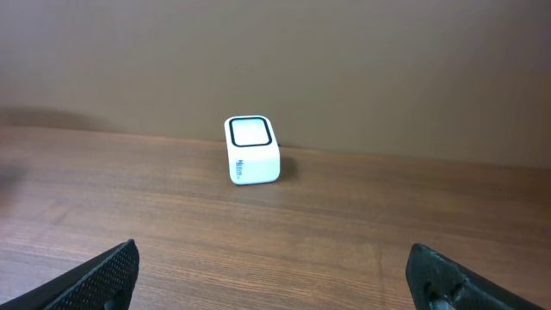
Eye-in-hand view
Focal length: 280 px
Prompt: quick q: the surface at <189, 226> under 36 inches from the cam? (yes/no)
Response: Yes.

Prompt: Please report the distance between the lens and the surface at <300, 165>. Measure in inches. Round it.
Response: 22 inches from the camera.

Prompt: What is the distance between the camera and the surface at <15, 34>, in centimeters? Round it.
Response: Roughly 64 centimeters.

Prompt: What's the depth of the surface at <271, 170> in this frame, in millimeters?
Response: 487 millimeters, roughly.

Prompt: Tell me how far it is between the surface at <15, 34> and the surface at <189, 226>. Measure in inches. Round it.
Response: Straight line: 26 inches.

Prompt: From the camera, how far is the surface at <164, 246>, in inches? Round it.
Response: Looks like 14 inches.

